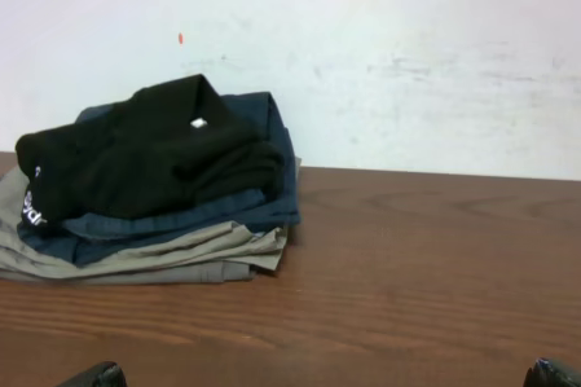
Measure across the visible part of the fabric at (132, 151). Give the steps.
True size ≈ 21.0 cm
Opposite edges: (21, 168), (258, 133)
Size in pixels = √((258 - 21)² + (168 - 133)²) = 240 px
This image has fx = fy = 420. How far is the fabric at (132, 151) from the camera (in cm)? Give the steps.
Depth = focal length × true size / size in pixels = 420 × 21.0 / 240 = 36.8 cm
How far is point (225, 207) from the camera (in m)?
0.368
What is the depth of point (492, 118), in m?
0.571
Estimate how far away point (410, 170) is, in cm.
61.3
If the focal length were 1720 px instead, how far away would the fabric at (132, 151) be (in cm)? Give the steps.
Depth = focal length × true size / size in pixels = 1720 × 21.0 / 240 = 150.5 cm
